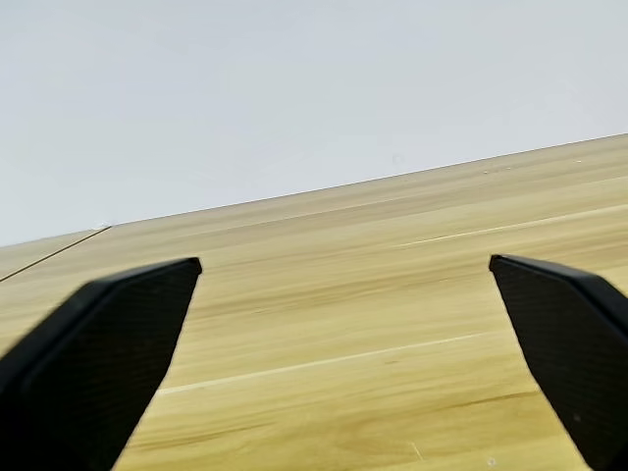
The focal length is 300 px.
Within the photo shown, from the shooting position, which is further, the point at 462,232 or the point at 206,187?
the point at 206,187

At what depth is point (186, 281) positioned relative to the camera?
0.086 metres

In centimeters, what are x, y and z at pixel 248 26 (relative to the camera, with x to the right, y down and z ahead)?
(-12.5, -40.0, 52.7)

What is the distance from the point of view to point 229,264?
41.6 centimetres

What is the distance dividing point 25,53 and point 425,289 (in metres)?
0.778

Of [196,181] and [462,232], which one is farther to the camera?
[196,181]

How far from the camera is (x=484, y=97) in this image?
0.593m

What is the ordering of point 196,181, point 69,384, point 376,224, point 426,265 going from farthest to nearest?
point 196,181 → point 376,224 → point 426,265 → point 69,384

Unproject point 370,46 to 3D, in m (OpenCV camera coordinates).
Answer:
(0.093, -0.377, 0.546)

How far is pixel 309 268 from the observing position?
36.2cm

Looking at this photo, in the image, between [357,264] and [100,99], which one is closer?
[357,264]

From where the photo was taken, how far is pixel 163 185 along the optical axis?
624 millimetres

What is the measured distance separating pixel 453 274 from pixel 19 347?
31.5 centimetres

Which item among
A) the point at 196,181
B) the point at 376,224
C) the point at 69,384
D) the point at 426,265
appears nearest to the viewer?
the point at 69,384

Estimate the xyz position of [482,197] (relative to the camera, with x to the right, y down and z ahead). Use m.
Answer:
(0.265, -0.089, 0.484)

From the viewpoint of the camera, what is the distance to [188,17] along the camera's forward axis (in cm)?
51.5

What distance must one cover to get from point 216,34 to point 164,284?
24.44 inches

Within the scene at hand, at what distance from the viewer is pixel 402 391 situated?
7.29 inches

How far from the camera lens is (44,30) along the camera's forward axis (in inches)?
19.93

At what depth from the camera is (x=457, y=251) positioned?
344 millimetres

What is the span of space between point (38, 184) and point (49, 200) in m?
0.035

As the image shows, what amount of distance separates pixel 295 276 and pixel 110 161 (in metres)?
0.509

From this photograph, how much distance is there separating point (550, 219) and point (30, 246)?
95.0 centimetres
